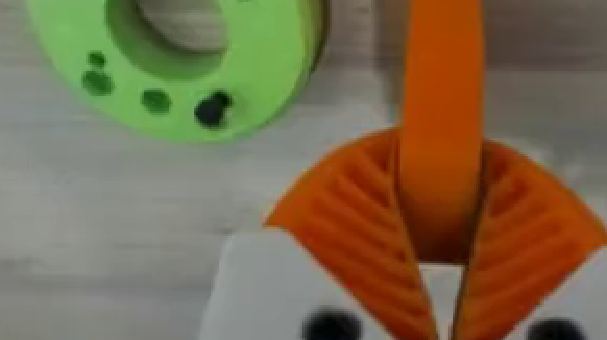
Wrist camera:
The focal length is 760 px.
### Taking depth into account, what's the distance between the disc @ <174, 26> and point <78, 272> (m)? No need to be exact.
0.13 meters

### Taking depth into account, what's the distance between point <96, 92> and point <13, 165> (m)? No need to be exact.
0.07 meters

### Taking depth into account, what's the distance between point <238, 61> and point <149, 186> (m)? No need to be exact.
0.08 meters

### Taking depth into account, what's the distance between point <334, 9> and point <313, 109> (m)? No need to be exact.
0.04 meters

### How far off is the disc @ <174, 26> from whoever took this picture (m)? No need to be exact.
0.25 meters

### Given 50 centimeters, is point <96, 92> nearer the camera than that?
Yep

